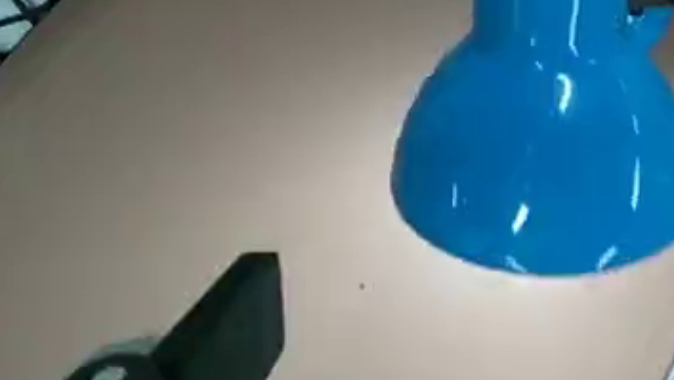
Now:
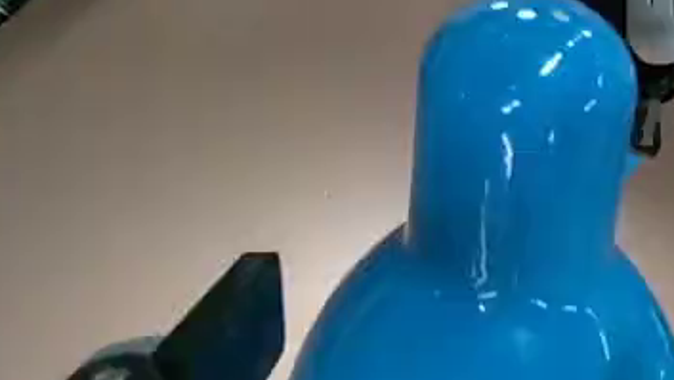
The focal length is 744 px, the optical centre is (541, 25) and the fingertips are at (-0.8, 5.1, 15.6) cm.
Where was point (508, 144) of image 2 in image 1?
out of view
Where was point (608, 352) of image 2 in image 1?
[629, 104]
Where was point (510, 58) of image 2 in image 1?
out of view
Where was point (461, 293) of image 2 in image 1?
[516, 57]
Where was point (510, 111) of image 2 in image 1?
out of view
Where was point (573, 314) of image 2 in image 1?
[601, 70]
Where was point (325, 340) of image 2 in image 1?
[419, 118]
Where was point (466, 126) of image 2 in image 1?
out of view
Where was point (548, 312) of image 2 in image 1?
[583, 68]
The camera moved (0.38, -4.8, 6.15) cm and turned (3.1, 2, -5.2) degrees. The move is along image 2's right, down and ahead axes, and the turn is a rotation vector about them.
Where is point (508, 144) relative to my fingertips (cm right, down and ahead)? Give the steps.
Match in image 1: out of view, so can't triangulate
Depth by eye ≈ 16.3 cm
Right of the camera = (x - centre x) × depth / focal length = (508 - 541) × 16.3 / 744 = -0.7 cm
Down from the camera = (y - centre y) × depth / focal length = (144 - 25) × 16.3 / 744 = 2.6 cm
Offset = (right, down, depth) - fingertips = (-0.7, 2.6, 16.3) - (-0.8, 5.1, 15.6) = (0.1, -2.5, 0.7) cm
Would closing now pinch that exact spot? no
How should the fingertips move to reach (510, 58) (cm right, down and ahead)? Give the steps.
Match in image 1: out of view, so can't triangulate
Depth by eye ≈ 16.6 cm
Right of the camera = (x - centre x) × depth / focal length = (510 - 541) × 16.6 / 744 = -0.7 cm
Down from the camera = (y - centre y) × depth / focal length = (58 - 25) × 16.6 / 744 = 0.7 cm
Offset = (right, down, depth) - fingertips = (-0.7, 0.7, 16.6) - (-0.8, 5.1, 15.6) = (0.1, -4.4, 1.0) cm
Would closing now pinch that exact spot? no
